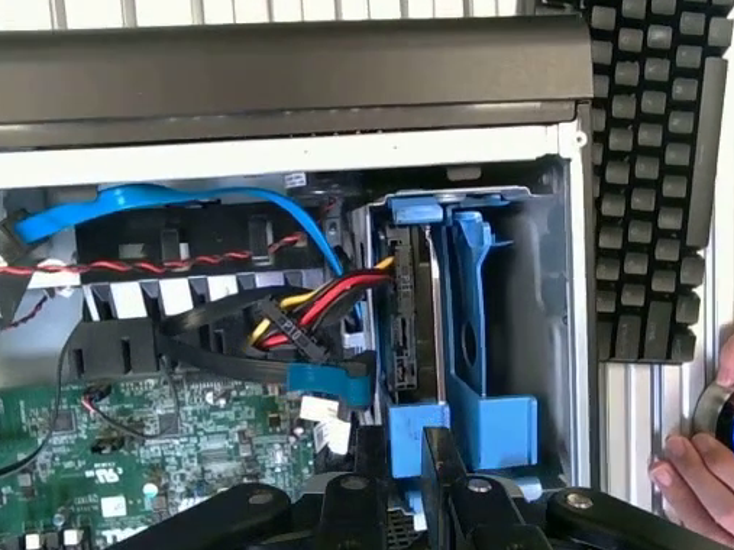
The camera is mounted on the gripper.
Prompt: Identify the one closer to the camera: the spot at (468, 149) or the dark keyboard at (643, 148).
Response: The spot at (468, 149) is closer.

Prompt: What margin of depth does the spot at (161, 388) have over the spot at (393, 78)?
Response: 5.9 inches, approximately.

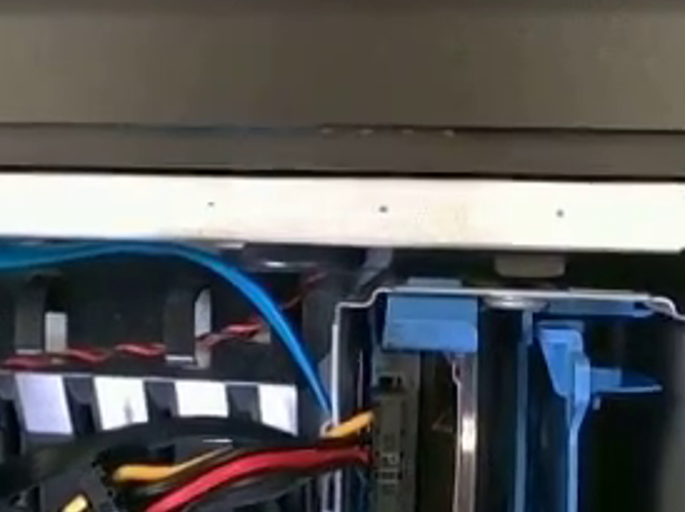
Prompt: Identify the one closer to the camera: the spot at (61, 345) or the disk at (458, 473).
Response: The disk at (458, 473) is closer.

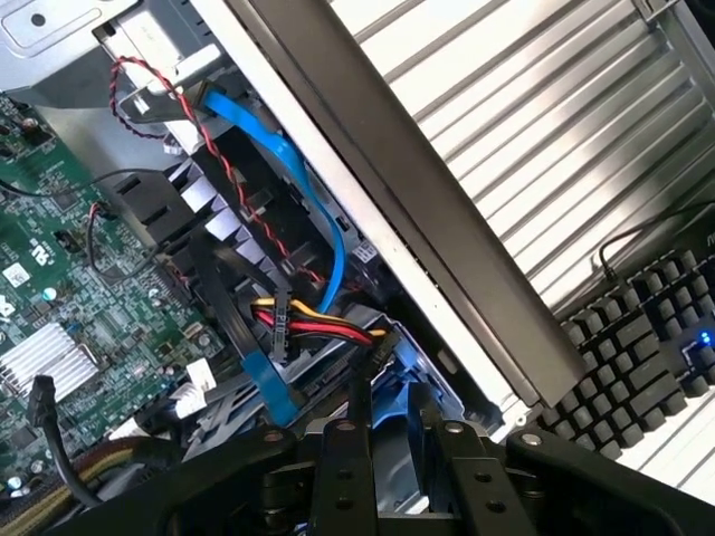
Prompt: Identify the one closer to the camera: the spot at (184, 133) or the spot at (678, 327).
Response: The spot at (184, 133) is closer.

